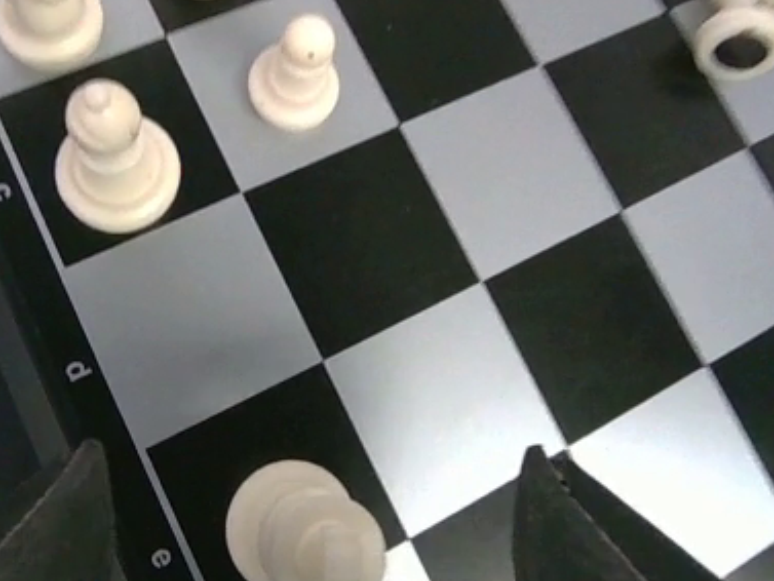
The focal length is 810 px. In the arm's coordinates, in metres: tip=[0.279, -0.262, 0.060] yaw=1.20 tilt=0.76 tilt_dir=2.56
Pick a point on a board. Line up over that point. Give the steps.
Board: pixel (551, 239)
Going straight down, the gripper lands at: (316, 501)
Error right in the image ≈ 0.048 m
Error up in the image ≈ 0.043 m
Image right, in the arm's axes = (cos(yaw), sin(yaw)) = (cos(1.20), sin(1.20)) = (0.362, 0.932)
Image up, in the arm's axes = (-sin(yaw), cos(yaw)) = (-0.932, 0.362)
Move = error right × image right + error up × image up = 0.048 × (0.362, 0.932) + 0.043 × (-0.932, 0.362) = (-0.023, 0.060) m
Target = tip + move = (0.279, -0.262) + (-0.023, 0.060) = (0.256, -0.202) m
Length of the move = √((-0.023)² + 0.060²) = 0.064 m
Lined up before moving (within 0.02 m)? 0.064 ≥ 0.02, so no
